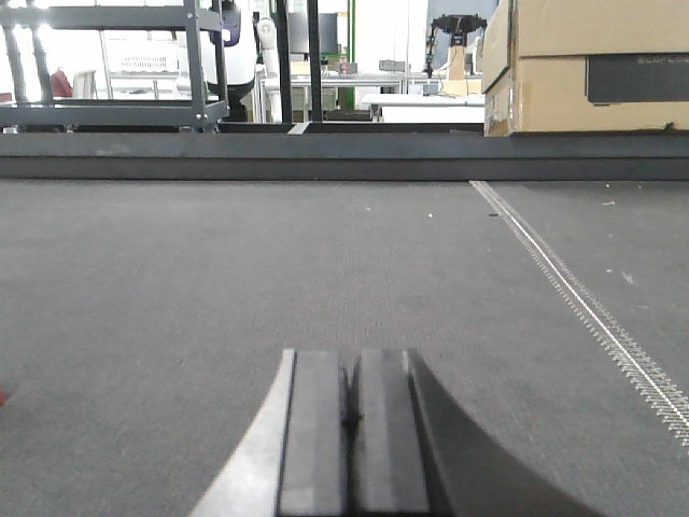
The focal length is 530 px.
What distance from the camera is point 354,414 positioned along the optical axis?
9.1cm

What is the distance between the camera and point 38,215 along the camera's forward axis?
76.0cm

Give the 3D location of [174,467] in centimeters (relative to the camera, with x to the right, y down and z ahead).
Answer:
(-9.5, 12.8, 30.2)

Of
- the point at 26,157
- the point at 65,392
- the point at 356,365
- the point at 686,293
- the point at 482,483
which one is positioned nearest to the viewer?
the point at 482,483

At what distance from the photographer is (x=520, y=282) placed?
535 mm

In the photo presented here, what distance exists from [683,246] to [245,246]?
0.513m

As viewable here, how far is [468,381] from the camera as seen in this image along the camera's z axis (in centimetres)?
37.9

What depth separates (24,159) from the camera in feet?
3.104

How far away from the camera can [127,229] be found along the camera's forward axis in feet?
2.304

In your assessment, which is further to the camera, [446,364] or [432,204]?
[432,204]

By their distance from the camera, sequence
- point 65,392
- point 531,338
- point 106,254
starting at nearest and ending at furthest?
1. point 65,392
2. point 531,338
3. point 106,254

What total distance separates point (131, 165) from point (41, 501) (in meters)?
0.748

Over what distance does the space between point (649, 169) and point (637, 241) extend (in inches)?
13.24

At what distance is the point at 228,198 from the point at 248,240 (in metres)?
0.200

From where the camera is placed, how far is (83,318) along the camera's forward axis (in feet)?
1.553

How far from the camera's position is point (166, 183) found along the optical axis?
36.56 inches

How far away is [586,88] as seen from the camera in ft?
2.851

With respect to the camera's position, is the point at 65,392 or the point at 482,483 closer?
the point at 482,483

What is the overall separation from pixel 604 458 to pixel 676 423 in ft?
0.217

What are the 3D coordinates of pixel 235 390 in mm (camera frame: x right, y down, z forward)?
(-75, 103, 369)

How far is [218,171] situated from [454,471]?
2.999 ft

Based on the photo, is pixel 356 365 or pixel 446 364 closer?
pixel 356 365

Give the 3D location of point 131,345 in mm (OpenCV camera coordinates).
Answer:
(-169, 83, 427)
